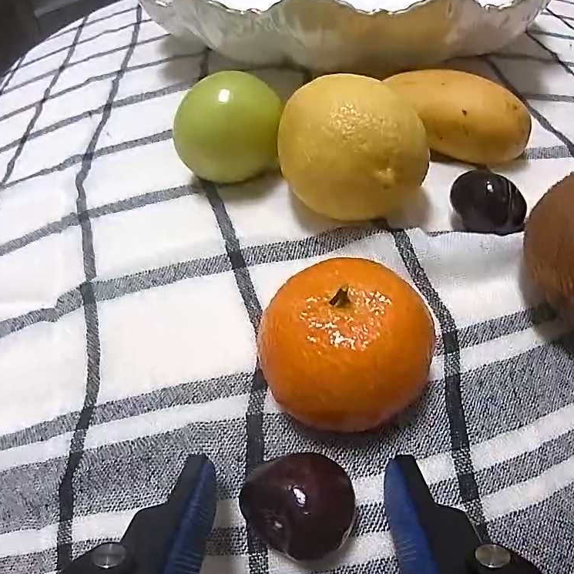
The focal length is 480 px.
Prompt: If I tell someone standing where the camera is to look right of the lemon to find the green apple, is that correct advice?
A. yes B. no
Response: B

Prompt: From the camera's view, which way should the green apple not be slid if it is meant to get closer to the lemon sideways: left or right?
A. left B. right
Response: A

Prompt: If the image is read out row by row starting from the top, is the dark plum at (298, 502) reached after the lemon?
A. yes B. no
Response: A

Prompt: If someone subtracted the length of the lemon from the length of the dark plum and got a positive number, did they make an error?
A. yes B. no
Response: A

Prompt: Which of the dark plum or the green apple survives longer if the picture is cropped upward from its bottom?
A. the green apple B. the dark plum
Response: A

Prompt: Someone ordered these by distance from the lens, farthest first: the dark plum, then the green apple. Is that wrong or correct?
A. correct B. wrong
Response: B

